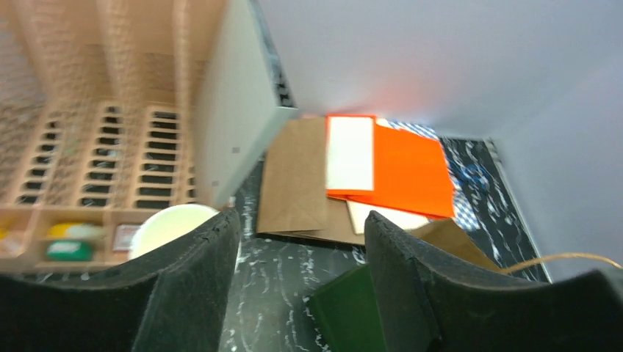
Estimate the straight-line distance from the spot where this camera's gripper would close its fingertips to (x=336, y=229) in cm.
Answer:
41.6

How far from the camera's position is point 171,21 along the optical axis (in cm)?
46.2

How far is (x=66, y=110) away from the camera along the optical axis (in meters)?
0.488

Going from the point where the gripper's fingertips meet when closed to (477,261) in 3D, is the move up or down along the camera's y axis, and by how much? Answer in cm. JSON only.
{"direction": "down", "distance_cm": 7.0}

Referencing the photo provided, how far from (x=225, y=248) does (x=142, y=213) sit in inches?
14.56

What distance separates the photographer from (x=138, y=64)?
1.669 feet

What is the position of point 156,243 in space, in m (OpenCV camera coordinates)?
(-0.135, 0.059, 0.285)

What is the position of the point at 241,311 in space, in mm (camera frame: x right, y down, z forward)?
(-99, 203, 486)

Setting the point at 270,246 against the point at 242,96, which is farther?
the point at 270,246

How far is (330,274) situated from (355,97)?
36.1cm

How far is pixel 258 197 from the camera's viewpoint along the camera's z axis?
587 mm

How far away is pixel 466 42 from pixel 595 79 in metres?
0.328

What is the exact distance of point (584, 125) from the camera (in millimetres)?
669

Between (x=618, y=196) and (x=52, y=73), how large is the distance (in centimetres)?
97.6

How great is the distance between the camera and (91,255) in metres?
0.441

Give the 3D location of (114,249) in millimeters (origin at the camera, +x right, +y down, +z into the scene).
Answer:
(-269, 100, 442)

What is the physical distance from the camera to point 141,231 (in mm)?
279

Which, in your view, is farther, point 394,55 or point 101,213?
point 394,55

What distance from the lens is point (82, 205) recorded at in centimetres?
49.6

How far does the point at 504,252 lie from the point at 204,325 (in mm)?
746

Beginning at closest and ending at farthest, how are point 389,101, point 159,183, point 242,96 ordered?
point 242,96 < point 159,183 < point 389,101

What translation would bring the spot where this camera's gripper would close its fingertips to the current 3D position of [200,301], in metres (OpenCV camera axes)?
(-0.030, 0.020, -0.052)

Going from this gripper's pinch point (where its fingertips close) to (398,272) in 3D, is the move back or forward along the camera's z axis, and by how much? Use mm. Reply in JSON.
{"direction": "back", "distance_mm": 52}

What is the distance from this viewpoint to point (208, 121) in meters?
0.499

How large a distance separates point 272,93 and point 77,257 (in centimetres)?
34.6

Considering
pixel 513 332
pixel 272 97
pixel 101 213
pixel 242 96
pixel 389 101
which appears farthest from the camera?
pixel 389 101
